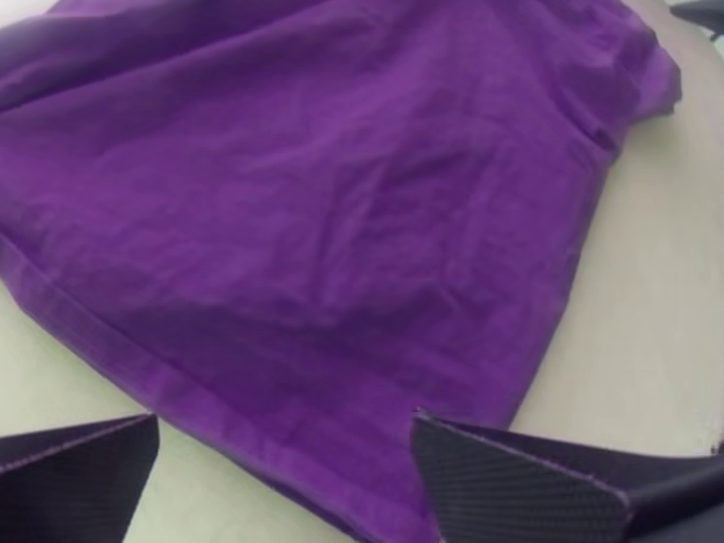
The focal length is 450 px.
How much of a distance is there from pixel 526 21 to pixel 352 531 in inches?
13.95

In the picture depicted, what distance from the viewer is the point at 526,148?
0.253m

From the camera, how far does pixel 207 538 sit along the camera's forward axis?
0.559ft

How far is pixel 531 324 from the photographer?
226 millimetres

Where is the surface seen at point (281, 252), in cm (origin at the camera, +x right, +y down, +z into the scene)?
(-3.6, -0.9, 19.9)

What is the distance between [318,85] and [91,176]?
0.130m

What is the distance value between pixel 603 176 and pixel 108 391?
1.054 feet

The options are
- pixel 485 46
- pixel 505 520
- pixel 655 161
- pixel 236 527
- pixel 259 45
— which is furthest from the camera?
pixel 655 161

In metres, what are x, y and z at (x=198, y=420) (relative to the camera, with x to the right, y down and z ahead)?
(-0.069, 0.064, 0.177)

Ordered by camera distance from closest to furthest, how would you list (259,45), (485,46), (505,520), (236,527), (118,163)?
(505,520)
(236,527)
(118,163)
(259,45)
(485,46)

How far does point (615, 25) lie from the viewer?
1.022 ft

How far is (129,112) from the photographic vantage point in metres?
0.204

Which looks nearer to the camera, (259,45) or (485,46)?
(259,45)

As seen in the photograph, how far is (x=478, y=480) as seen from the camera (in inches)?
3.15

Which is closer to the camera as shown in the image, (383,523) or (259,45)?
(383,523)

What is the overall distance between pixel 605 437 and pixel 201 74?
313 mm

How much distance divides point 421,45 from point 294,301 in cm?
18.3

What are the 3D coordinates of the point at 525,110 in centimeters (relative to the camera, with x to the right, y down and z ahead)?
(10.7, -10.2, 26.4)

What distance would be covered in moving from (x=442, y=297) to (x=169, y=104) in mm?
170

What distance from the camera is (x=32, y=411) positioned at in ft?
0.540

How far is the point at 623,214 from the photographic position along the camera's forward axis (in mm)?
292

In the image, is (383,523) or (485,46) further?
(485,46)

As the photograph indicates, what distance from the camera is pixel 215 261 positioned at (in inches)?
7.53
